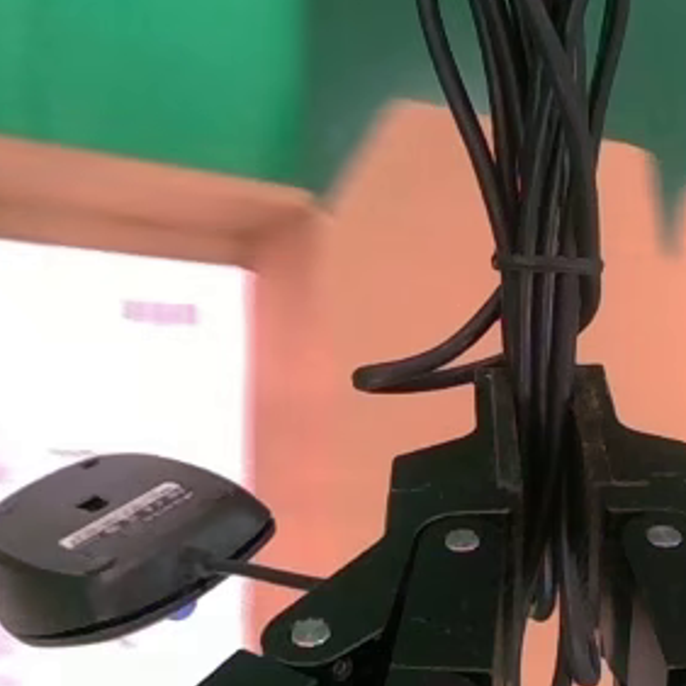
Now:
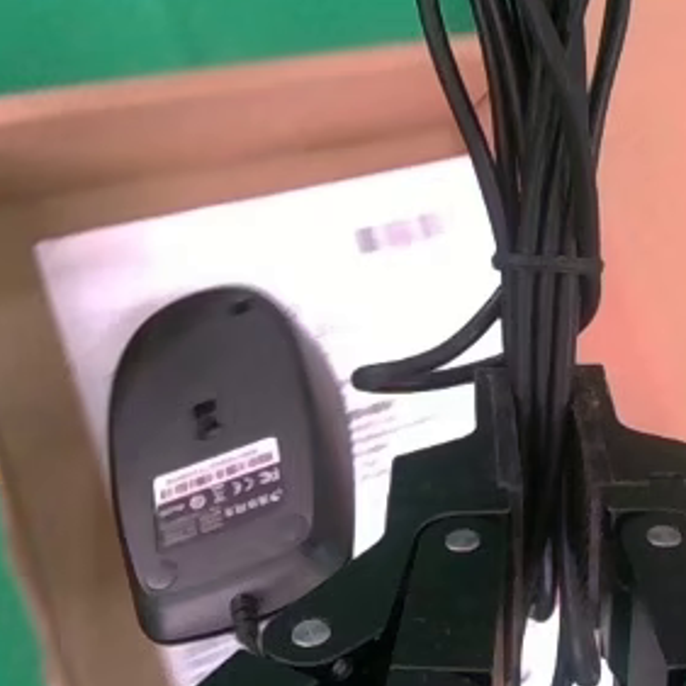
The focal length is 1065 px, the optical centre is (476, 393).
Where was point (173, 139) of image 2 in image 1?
out of view
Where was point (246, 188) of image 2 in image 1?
[42, 235]
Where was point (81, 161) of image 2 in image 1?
out of view
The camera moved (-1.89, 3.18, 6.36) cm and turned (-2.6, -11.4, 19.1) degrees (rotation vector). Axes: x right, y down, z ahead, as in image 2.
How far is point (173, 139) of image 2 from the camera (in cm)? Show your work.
Same point in image 1: out of view, so can't triangulate
Depth by eye ≈ 30.5 cm
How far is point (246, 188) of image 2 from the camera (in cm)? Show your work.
Same point in image 1: (42, 235)
Lens distortion: small
Corrected for the turn = (42, 235) rotated by (2.6, 11.4, -19.1) degrees = (235, 306)
Parallax in y = 306 - 188 = 118 px
Pixels from centre = 306 - 393 = -87 px
Depth = (focal length × move down - pixels from centre × move ahead) / parallax = (1065 × 3.18 - (-87) × 6.36) / 118 = (3386.7 - (-553.32)) / 118 = 3940.02 / 118 = 33.4 cm
